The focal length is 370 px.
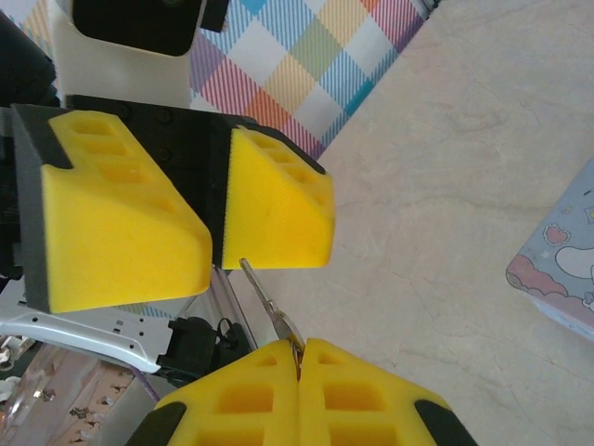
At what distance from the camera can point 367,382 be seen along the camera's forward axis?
2.77 inches

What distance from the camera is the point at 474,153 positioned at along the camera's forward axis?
465mm

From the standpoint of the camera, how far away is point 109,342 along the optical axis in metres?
0.435

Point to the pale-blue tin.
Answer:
(561, 269)

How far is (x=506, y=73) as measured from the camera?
1.621 feet

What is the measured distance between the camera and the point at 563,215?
0.277m

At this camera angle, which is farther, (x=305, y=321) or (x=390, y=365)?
(x=305, y=321)

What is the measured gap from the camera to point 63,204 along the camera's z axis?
2.98 inches

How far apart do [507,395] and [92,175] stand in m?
0.359

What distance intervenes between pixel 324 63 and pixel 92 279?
0.760 metres

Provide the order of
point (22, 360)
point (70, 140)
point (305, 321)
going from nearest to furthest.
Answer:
point (70, 140)
point (305, 321)
point (22, 360)

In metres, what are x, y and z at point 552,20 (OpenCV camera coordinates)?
(0.347, -0.271, 0.483)

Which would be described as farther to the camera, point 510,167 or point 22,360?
point 22,360

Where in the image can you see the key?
(268, 301)

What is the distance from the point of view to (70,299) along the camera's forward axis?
81 millimetres

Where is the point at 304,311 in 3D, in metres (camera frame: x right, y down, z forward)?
(0.018, 0.130, 0.542)

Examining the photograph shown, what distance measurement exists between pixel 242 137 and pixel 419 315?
0.342 m

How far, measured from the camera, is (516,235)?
0.373 m

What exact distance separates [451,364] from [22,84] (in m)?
0.392
